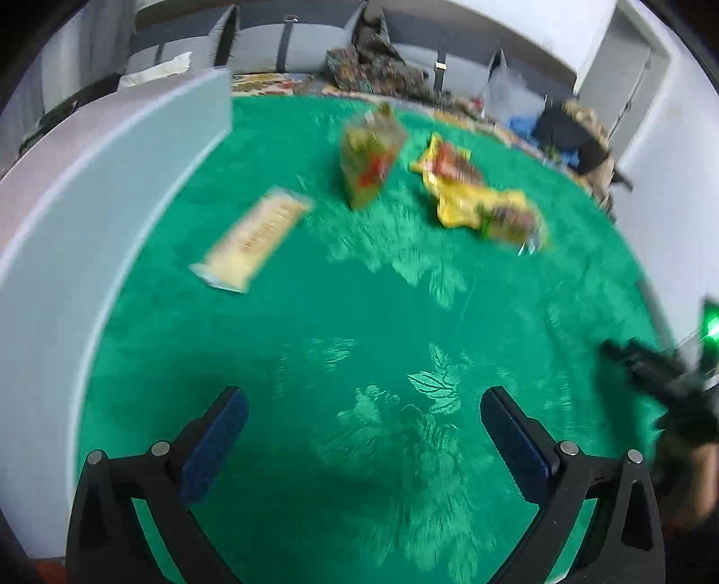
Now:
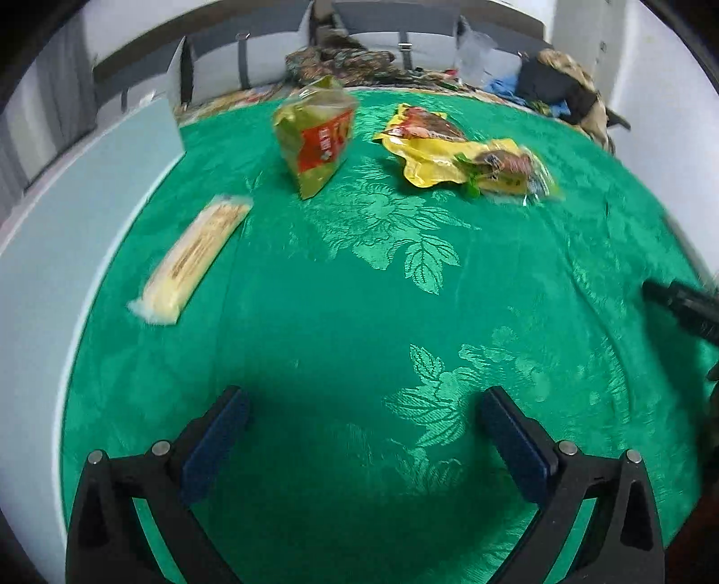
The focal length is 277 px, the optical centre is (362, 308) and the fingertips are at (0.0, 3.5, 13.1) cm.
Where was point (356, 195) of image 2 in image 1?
[394, 217]
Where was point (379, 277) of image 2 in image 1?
[409, 290]
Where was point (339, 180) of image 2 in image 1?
[381, 200]
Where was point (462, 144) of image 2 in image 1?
[482, 191]
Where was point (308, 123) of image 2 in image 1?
[376, 150]
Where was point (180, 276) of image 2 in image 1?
[251, 252]
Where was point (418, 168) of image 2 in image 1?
[446, 208]
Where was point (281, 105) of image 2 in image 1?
[350, 123]
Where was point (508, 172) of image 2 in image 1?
[514, 226]
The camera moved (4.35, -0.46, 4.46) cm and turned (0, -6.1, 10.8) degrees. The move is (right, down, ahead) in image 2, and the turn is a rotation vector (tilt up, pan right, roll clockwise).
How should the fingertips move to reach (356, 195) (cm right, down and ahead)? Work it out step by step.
Match in image 1: (394, 217)
Lens distortion: small
With the camera's turn undone = (394, 217) rotated by (0, 6.1, -10.8) degrees = (406, 208)
Disparity in x = 406 − 356 = 50 px
Pixels from centre = 406 − 362 = 44 px
Depth = (focal length × move right − pixels from centre × move ahead) ÷ disparity = (277 × 4.35 − 44 × 4.46) ÷ 50 = (1204.95 − 196.24) ÷ 50 = 1008.71 ÷ 50 = 20.2 cm
Right of the camera ≈ -0.5 cm
Down from the camera ≈ -8.8 cm
From the fingertips = (right, down, depth) − fingertips = (-0.5, -8.8, 20.2) − (0.0, 3.5, 13.1) = (-0.5, -12.3, 7.1) cm
Would the fingertips close on that exact spot? no
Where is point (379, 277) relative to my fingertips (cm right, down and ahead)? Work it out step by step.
Match in image 1: (409, 290)
Lens distortion: small
With the camera's turn undone = (409, 290) rotated by (0, 6.1, -10.8) degrees = (435, 278)
Disparity in x = 435 − 379 = 56 px
Pixels from centre = 435 − 362 = 73 px
Depth = (focal length × move right − pixels from centre × move ahead) ÷ disparity = (277 × 4.35 − 73 × 4.46) ÷ 56 = (1204.95 − 325.58) ÷ 56 = 879.37 ÷ 56 = 15.7 cm
Right of the camera = (x − centre x) × depth ÷ focal length = (379 − 362) × 15.7 ÷ 277 = 1.0 cm
Down from the camera = (y − centre y) × depth ÷ focal length = (277 − 308) × 15.7 ÷ 277 = -1.8 cm
From the fingertips = (right, down, depth) − fingertips = (1.0, -1.8, 15.7) − (0.0, 3.5, 13.1) = (1.0, -5.3, 2.6) cm
Would the fingertips close on that exact spot? no
